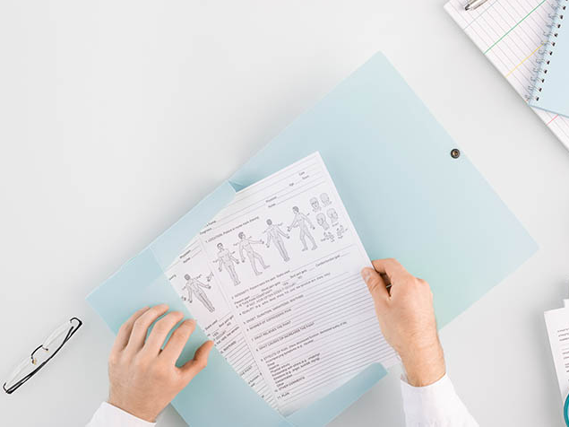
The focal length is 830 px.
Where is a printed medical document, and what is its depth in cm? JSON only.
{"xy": [284, 287], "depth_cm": 106.6}
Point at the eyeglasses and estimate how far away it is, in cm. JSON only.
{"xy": [41, 355], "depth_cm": 107.9}
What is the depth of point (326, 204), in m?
1.059
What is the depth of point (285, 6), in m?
1.109
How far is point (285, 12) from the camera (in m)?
1.109
